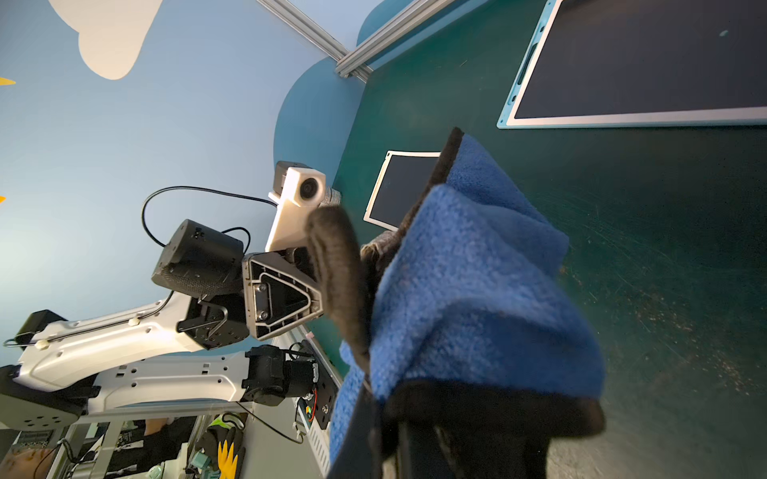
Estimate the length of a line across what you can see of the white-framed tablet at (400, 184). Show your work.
Real size: about 15.4 cm
Edge pixels: (384, 227), (413, 152)
Size in pixels = sqrt((413 - 384)^2 + (227 - 152)^2) = 80 px
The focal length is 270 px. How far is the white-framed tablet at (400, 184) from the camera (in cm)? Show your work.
Depth = focal length * real size / size in pixels = 270 * 15.4 / 80 = 52.0 cm
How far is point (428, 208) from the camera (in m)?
0.08
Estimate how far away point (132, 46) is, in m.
0.58
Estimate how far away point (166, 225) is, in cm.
65.9
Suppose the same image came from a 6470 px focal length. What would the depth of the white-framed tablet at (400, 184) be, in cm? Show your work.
Depth = focal length * real size / size in pixels = 6470 * 15.4 / 80 = 1245.5 cm
